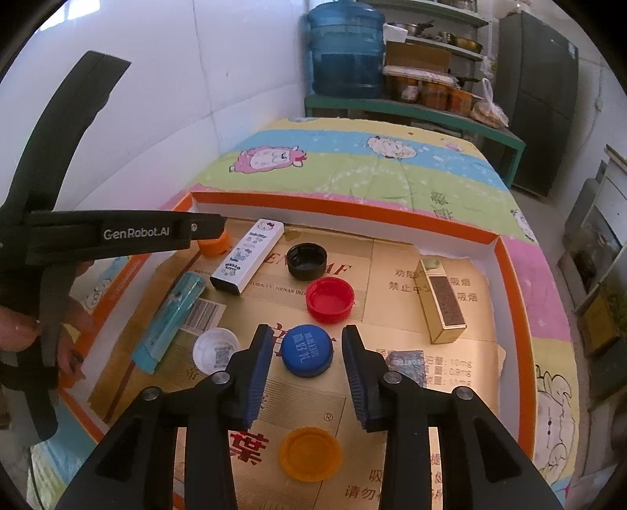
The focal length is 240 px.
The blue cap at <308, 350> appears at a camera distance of 12.6 centimetres.
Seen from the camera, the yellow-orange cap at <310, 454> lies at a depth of 9.7 centimetres.
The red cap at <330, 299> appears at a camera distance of 15.6 centimetres.
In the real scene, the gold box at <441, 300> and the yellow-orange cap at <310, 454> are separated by 11.7 centimetres, point to point.
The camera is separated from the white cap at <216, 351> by 13.3 centimetres.
